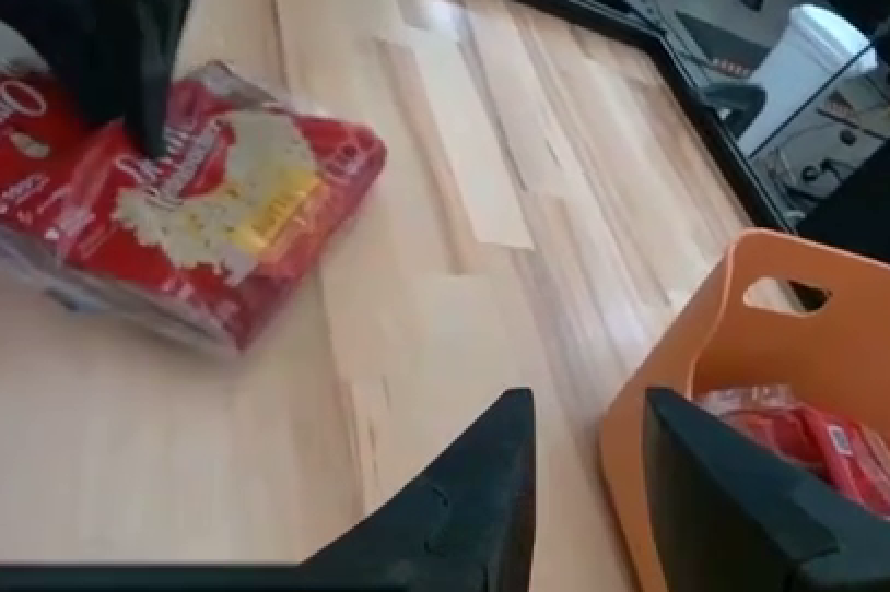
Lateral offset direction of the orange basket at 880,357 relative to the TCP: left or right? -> Right, no doubt.
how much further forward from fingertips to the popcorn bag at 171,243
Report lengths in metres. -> About 0.155 m along the axis.
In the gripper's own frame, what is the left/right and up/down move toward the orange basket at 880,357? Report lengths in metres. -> Move 0.172 m to the right and 0.107 m down.
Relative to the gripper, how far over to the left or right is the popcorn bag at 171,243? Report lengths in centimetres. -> Close to 14.3 cm to the left.
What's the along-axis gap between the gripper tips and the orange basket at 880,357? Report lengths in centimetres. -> Roughly 24.0 cm.
